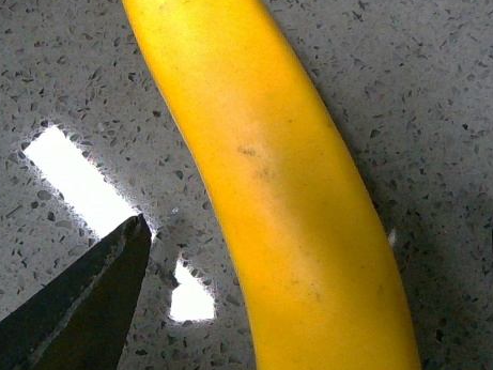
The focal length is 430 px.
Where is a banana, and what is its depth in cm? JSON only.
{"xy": [306, 237], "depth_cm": 9.0}
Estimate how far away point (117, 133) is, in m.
0.13
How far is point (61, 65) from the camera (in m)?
0.13
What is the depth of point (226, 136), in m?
0.10
